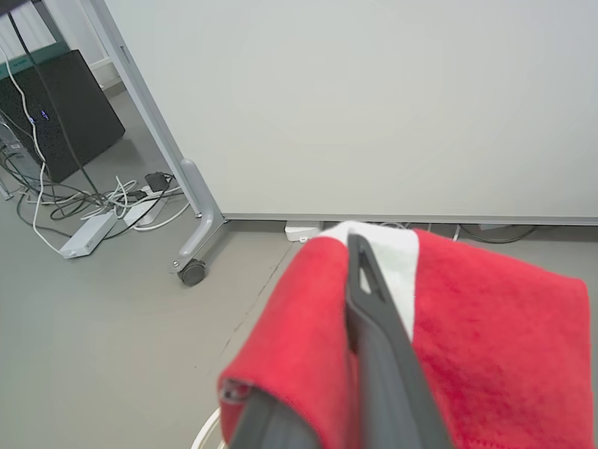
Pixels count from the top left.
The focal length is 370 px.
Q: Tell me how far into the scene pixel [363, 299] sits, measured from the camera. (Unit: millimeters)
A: 71 mm.
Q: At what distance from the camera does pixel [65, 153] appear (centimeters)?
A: 180.7 cm.
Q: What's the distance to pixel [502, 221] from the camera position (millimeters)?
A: 686 mm.
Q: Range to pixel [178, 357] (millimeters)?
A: 757 mm.
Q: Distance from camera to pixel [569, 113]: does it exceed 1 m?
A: No.
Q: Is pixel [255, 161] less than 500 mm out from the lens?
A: No.
